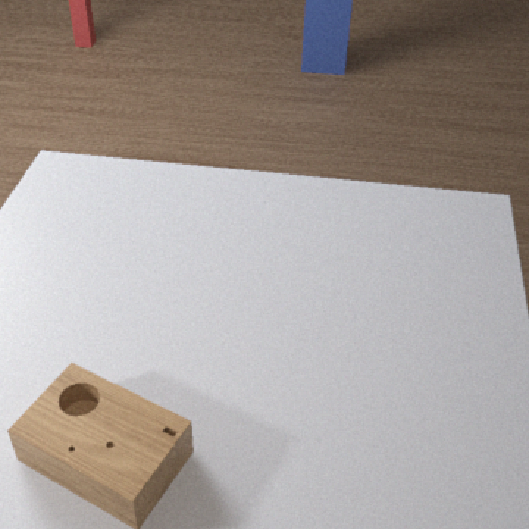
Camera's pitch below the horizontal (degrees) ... 42°
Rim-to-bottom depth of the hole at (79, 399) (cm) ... 3.4 cm
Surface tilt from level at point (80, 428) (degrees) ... 0°
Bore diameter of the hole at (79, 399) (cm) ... 4.9 cm
